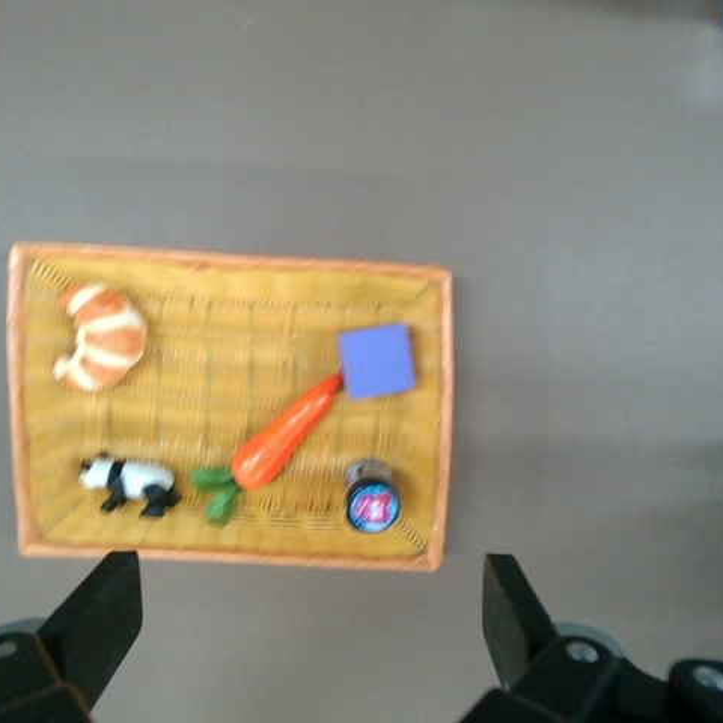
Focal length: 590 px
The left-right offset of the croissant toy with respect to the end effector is 8.1 inches left.
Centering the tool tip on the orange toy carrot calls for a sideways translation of 2.7 inches left.
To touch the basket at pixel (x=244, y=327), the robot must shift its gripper 3.7 inches left, 2.6 inches up and 16.7 inches forward.
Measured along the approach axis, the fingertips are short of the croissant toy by 14.6 inches.
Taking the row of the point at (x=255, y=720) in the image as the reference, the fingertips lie above it.
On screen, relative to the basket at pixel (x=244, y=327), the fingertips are lower.
